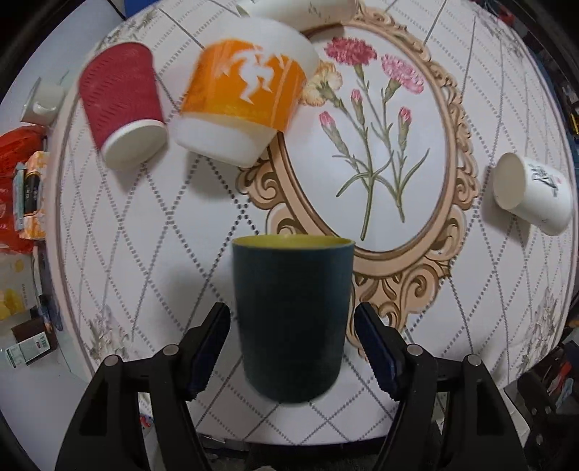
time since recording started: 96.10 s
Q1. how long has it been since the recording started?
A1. 96.10 s

Q2. Which of the point at (253,56) and the point at (381,157) is at the front, depth-wise? Use a full sentence.
A2. Depth-wise, of the point at (253,56) and the point at (381,157), the nearer is the point at (253,56).

Q3. Work out how far the orange-and-white cup at (242,105) is from the camera's viewpoint. (Unit: centimetres) A rough figure will do. Use a full sentence.
A3. The estimated depth of the orange-and-white cup at (242,105) from the camera is 10 cm.

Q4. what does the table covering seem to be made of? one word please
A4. plastic

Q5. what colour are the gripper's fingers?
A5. black

Q6. Distance of the dark teal cup at (291,319) from the lens in centimetres? A rough figure will do. Use a full sentence.
A6. In this image, the depth of the dark teal cup at (291,319) is roughly 9 cm.

Q7. Let me know the depth of the point at (199,349). (Unit: centimetres) A rough figure will do. Use a full sentence.
A7. The distance between the lens and the point at (199,349) is 7 cm.

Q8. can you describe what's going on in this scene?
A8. a black gripper is positioned around a dark cup above a table covered with a patterned, floral cloth. several other cups lie on their sides around the table, and there's some clutter off to the left.

